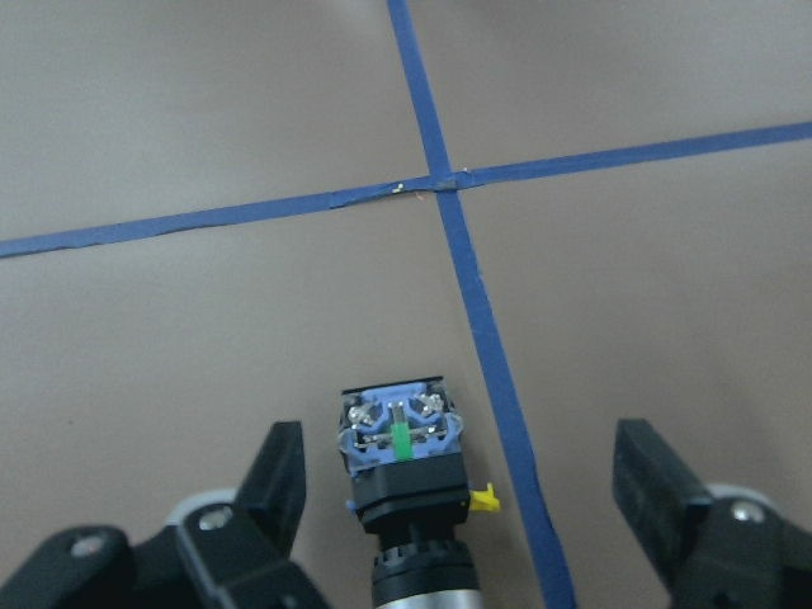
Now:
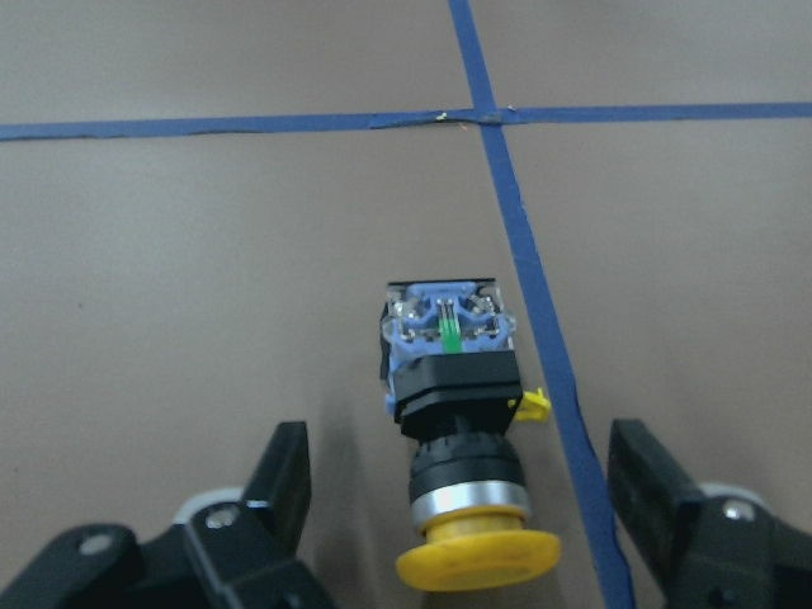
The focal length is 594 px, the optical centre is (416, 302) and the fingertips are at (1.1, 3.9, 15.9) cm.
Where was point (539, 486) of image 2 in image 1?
[498, 573]
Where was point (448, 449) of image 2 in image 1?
[401, 561]
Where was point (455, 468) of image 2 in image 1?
[408, 580]
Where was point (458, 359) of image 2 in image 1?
[408, 467]
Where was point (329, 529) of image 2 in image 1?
out of view
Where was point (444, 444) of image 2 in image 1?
[397, 555]
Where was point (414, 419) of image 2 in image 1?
[372, 525]
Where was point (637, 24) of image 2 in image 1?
[591, 62]
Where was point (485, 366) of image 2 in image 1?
[433, 471]
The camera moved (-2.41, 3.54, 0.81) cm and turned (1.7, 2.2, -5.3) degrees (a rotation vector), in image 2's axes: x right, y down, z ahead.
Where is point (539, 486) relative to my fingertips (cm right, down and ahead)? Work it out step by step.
Match in image 1: (498, 573)
Lens distortion: small
Corrected for the turn = (498, 573) rotated by (-1.7, -2.2, 5.3) degrees = (449, 599)
Disparity in y = 599 - 486 = 113 px
Pixels from centre = 599 - 302 = 297 px
Depth = (focal length · move down - pixels from centre · move ahead) / disparity = (594 · 3.54 - 297 · 0.81) / 113 = (2102.76 - 240.57) / 113 = 1862.19 / 113 = 16.5 cm
Right of the camera = (x - centre x) · depth / focal length = (539 - 416) · 16.5 / 594 = 3.4 cm
Down from the camera = (y - centre y) · depth / focal length = (486 - 302) · 16.5 / 594 = 5.1 cm
Offset = (right, down, depth) - fingertips = (3.4, 5.1, 16.5) - (1.1, 3.9, 15.9) = (2.3, 1.2, 0.6) cm
Between the fingers? maybe
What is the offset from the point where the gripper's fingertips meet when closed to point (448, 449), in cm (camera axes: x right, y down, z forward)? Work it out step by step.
Match in image 1: (401, 561)
Lens distortion: small
Corrected for the turn = (401, 561) rotated by (-1.7, -2.2, 5.3) degrees = (353, 579)
Disparity in y = 579 - 449 = 130 px
Pixels from centre = 579 - 302 = 277 px
Depth = (focal length · move down - pixels from centre · move ahead) / disparity = (594 · 3.54 - 277 · 0.81) / 130 = (2102.76 - 224.37) / 130 = 1878.39 / 130 = 14.4 cm
Right of the camera = (x - centre x) · depth / focal length = (448 - 416) · 14.4 / 594 = 0.8 cm
Down from the camera = (y - centre y) · depth / focal length = (449 - 302) · 14.4 / 594 = 3.6 cm
Offset = (right, down, depth) - fingertips = (0.8, 3.6, 14.4) - (1.1, 3.9, 15.9) = (-0.3, -0.3, -1.5) cm
Between the fingers? yes
